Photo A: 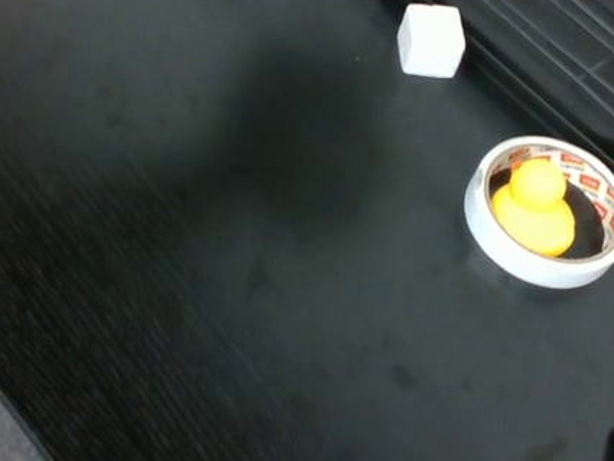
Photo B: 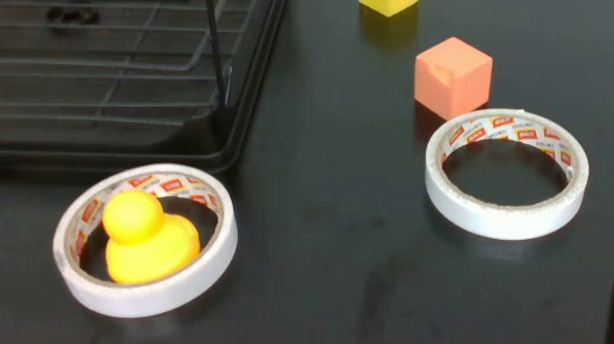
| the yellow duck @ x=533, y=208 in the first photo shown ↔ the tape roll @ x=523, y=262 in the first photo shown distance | 3 cm |
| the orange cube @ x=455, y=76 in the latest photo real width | 5 cm |
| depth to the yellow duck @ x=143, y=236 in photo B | 39 cm |
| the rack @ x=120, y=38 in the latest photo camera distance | 56 cm |
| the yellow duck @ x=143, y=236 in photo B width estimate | 5 cm |
